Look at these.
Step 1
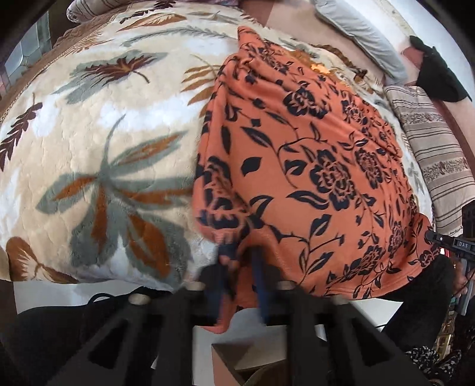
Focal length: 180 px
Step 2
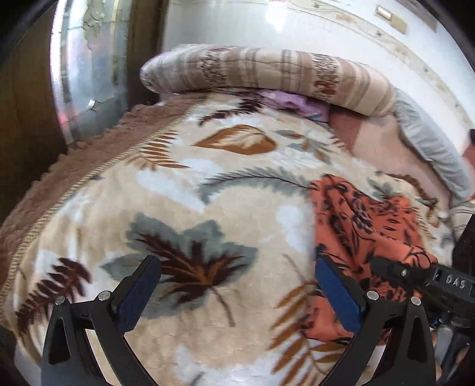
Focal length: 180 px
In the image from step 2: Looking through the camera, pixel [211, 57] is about 348 millimetres away.
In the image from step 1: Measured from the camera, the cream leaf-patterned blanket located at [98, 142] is 116 millimetres away.
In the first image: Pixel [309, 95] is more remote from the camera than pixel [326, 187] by 41 millimetres.
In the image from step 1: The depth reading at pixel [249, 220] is 120 millimetres.
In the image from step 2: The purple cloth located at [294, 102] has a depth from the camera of 409 millimetres.
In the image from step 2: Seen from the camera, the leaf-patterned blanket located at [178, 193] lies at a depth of 240 millimetres.
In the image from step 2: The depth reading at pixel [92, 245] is 155 millimetres.
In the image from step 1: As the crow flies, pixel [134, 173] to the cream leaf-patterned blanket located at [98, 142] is 51 millimetres.
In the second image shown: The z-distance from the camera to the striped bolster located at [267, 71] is 349 millimetres.
